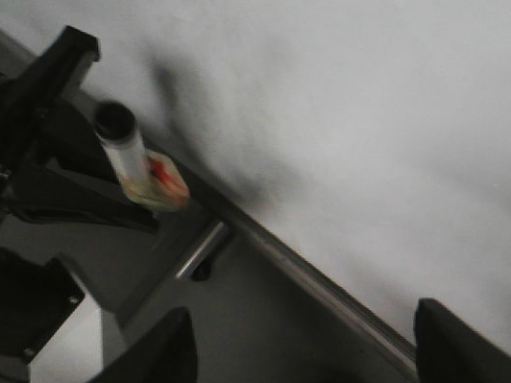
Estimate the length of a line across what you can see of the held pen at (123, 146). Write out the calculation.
Actual size ≈ 6.5 cm
Edge pixels: (94, 111), (175, 210)
Size in pixels = √((175 - 94)² + (210 - 111)²) = 128 px
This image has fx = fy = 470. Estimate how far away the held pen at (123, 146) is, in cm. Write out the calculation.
Depth = focal length × actual size / size in pixels = 470 × 6.5 / 128 = 23.9 cm
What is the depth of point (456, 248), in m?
0.201
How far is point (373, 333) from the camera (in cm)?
26.1
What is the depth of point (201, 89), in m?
0.318
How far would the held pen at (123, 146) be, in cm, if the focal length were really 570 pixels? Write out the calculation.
Depth = focal length × actual size / size in pixels = 570 × 6.5 / 128 = 28.9 cm
